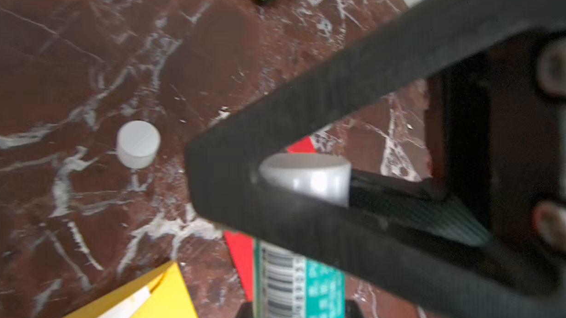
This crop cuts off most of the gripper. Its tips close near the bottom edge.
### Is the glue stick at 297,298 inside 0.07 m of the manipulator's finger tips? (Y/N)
Y

